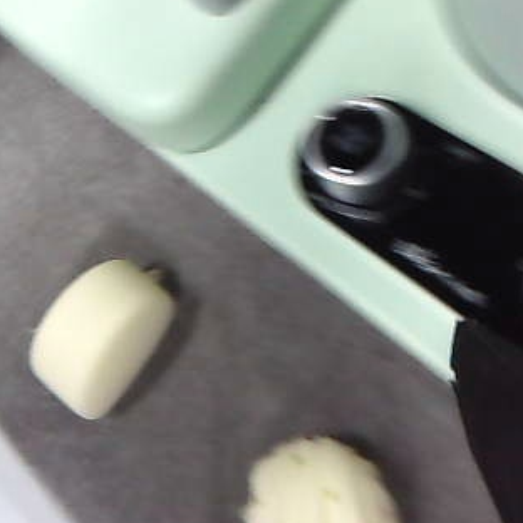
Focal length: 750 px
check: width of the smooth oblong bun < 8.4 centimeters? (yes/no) yes
